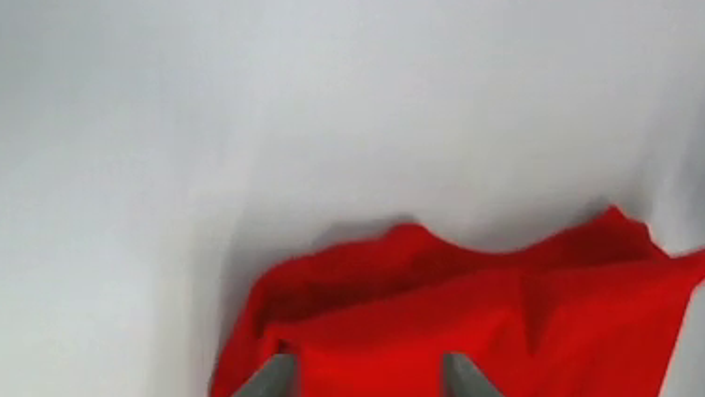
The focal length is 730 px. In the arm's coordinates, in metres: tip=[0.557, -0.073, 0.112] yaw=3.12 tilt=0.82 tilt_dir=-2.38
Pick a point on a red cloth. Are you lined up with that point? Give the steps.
Red cloth: at (569, 321)
Where the gripper would land if it went straight down: (179, 262)
Error right in the picture ≈ 0.162 m
Error up in the picture ≈ -0.054 m
Picture right, in the arm's axes = (cos(yaw), sin(yaw)) = (cos(3.12), sin(3.12)) = (-1.000, 0.022)
Picture up, in the arm's axes = (-sin(yaw), cos(yaw)) = (-0.022, -1.000)
Move = error right * picture right + error up * picture up = 0.162 * (-1.000, 0.022) + (-0.054) * (-0.022, -1.000) = (-0.161, 0.058) m
Target = tip + move = (0.557, -0.073) + (-0.161, 0.058) = (0.396, -0.015) m
Distance to move = sqrt((-0.161)^2 + 0.058^2) = 0.171 m
Lined up (within 0.02 m)? 0.171 >= 0.02, so no
